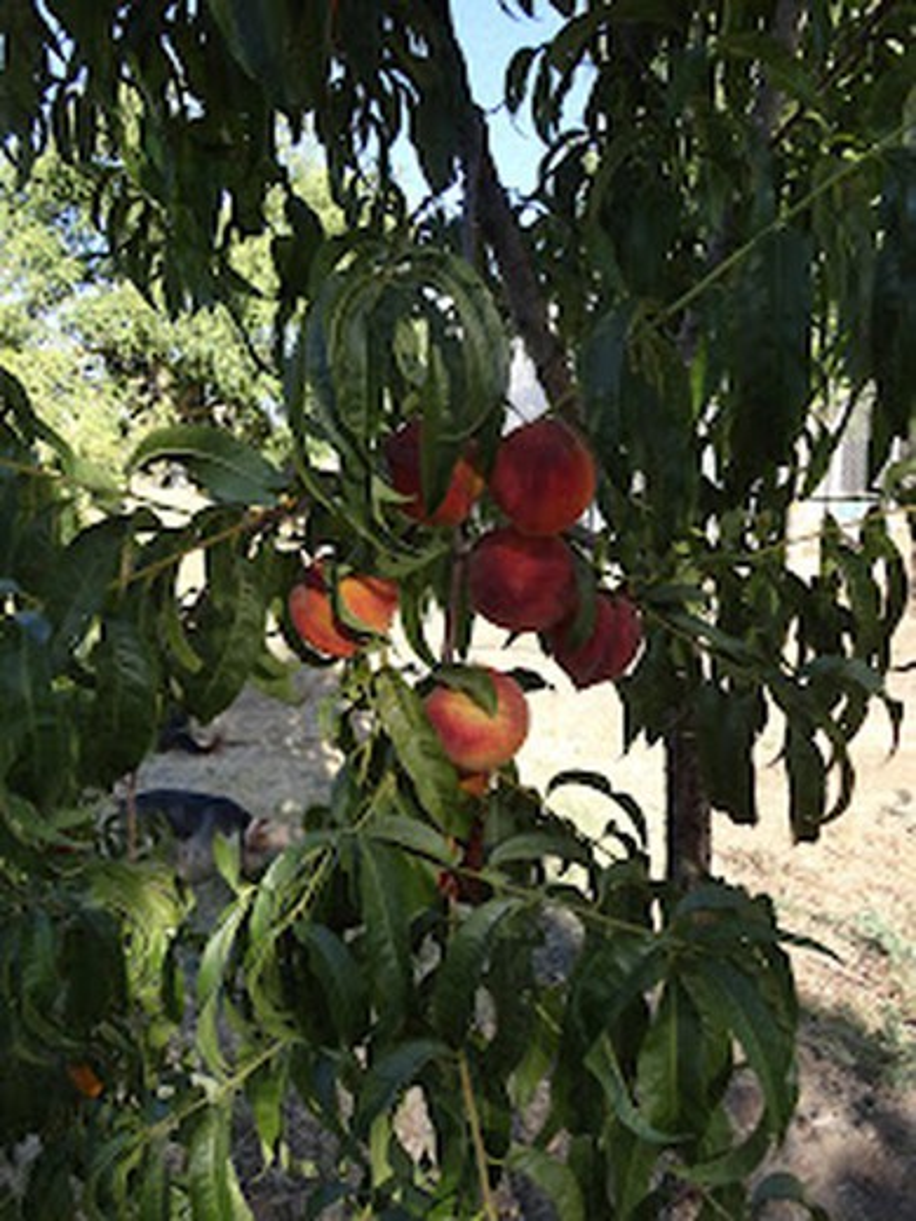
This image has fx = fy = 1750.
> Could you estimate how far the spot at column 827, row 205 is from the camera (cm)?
113 centimetres
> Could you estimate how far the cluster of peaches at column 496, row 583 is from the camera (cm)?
114 centimetres
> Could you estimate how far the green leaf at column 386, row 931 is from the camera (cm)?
108 centimetres
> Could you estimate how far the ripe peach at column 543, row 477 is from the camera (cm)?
113 centimetres
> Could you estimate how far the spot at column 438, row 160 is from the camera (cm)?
144 centimetres
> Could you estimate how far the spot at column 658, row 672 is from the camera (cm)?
146 centimetres
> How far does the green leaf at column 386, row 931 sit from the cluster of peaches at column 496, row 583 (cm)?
23 centimetres
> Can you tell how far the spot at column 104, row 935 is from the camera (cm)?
135 centimetres
